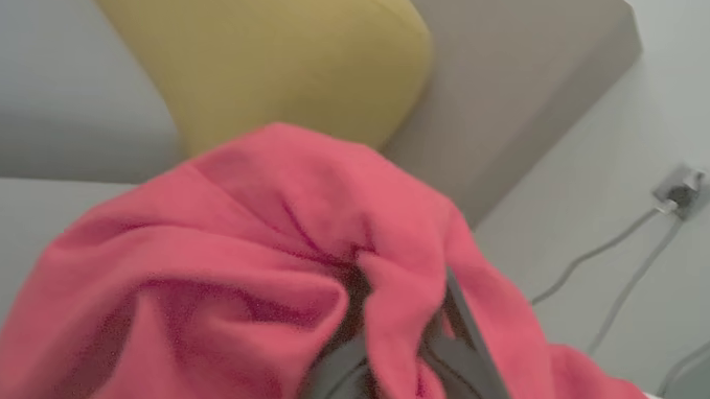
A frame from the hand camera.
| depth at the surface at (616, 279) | 973 millimetres. |
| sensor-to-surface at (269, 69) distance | 783 millimetres. |
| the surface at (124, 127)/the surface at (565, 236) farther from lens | The surface at (565, 236). |
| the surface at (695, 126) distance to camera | 906 millimetres. |
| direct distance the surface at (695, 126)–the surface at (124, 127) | 961 millimetres. |
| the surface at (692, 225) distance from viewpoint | 905 millimetres. |
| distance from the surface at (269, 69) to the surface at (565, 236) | 656 millimetres. |
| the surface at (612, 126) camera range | 966 millimetres. |
